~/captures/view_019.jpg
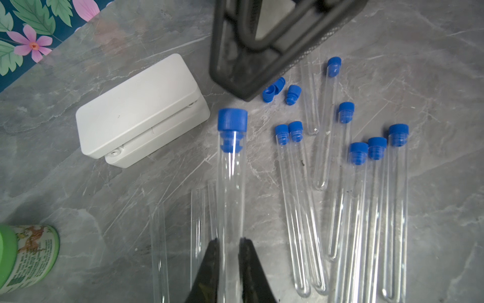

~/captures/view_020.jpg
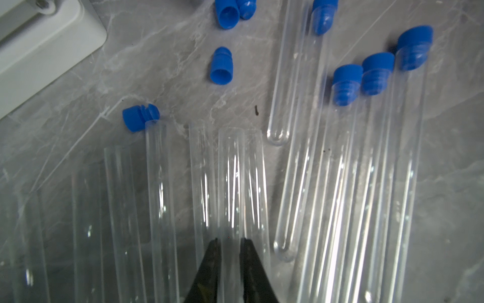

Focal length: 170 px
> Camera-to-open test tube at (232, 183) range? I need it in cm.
Approximately 11.5 centimeters.
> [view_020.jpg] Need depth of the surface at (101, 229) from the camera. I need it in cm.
Around 12.0 centimeters.
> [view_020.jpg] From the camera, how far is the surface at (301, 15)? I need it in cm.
It's roughly 12.3 centimeters from the lens.
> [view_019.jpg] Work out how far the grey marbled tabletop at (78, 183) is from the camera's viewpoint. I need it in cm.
Close to 23.1 centimeters.
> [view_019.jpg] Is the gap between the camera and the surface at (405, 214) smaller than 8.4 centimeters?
no
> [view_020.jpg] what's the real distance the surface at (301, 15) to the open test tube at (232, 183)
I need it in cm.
12.4 centimeters or so.
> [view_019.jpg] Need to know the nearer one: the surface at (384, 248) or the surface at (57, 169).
Closer: the surface at (384, 248)
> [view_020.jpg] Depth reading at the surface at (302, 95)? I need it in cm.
It's 11.7 centimeters away.
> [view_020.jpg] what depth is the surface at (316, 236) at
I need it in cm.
10.7 centimeters.
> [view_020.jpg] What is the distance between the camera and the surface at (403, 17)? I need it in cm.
Somewhere near 11.6 centimeters.
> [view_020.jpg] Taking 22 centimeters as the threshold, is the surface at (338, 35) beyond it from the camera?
no
